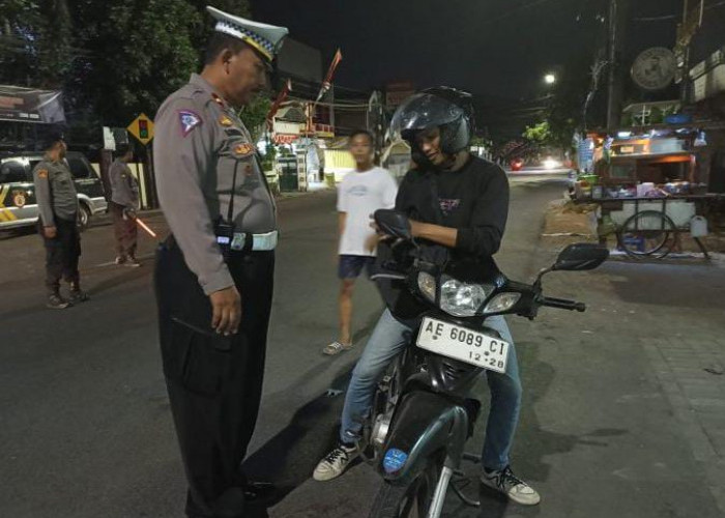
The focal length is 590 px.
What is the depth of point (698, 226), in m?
8.27
